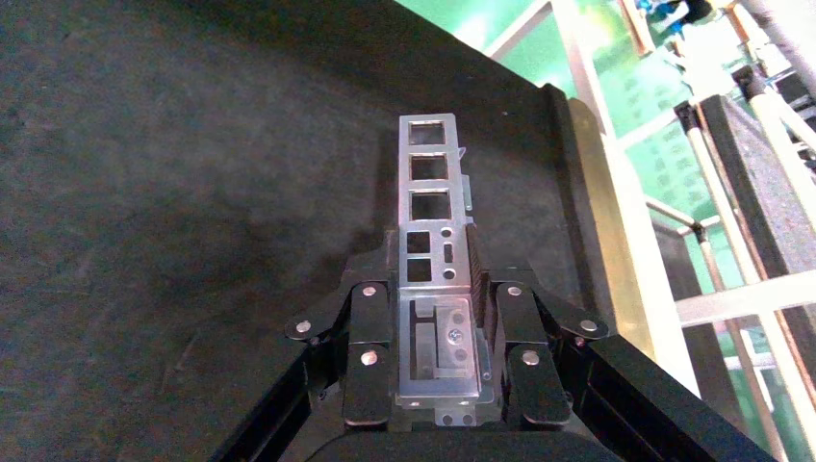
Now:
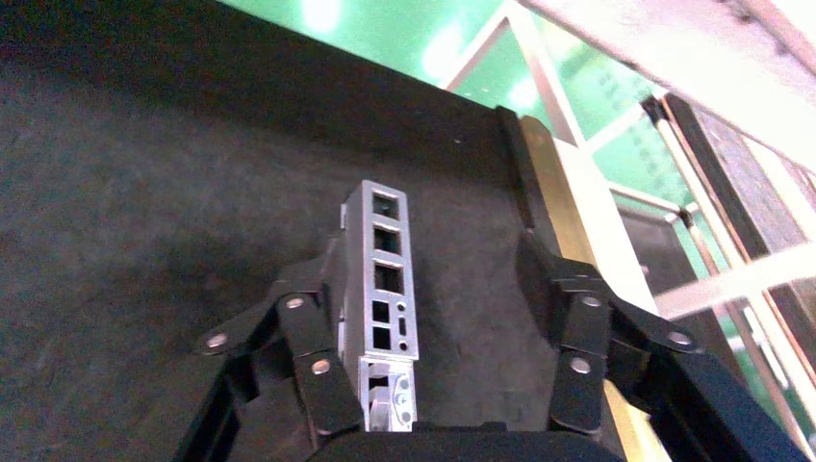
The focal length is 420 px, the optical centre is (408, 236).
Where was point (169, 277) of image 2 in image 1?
[214, 205]
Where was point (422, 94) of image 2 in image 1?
[474, 61]
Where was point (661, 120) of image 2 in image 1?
[693, 128]
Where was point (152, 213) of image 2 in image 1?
[201, 135]
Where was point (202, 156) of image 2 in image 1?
[255, 85]
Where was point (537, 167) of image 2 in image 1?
[581, 151]
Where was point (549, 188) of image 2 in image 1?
[591, 173]
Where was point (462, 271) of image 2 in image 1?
[501, 244]
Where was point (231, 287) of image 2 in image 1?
[275, 224]
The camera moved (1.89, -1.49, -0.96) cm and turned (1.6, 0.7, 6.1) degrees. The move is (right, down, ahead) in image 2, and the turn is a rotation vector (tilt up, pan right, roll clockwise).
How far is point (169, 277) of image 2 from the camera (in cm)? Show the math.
Same point in image 1: (214, 205)
Lens distortion: small
Without the rotation = (214, 205) rotated by (-1.6, -0.7, -6.1) degrees = (206, 238)
Shift in y = 238 - 277 = -39 px
Pixels from centre = 238 - 236 = 2 px
Depth = (focal length × move down - pixels from centre × move ahead) / shift = (420 × (-1.49) - 2 × (-0.96)) / (-39) = (-625.8 - (-1.92)) / (-39) = -623.88 / (-39) = 16.0 cm
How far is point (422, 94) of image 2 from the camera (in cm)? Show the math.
Same point in image 1: (474, 61)
Lens distortion: small
Without the rotation = (474, 61) rotated by (-1.6, -0.7, -6.1) degrees = (450, 69)
Shift in x = 450 - 422 = 28 px
Pixels from centre = 450 - 408 = 42 px
Depth = (focal length × move right - pixels from centre × move ahead) / shift = (420 × 1.89 - 42 × (-0.96)) / 28 = (793.8 - (-40.32)) / 28 = 834.12 / 28 = 29.8 cm
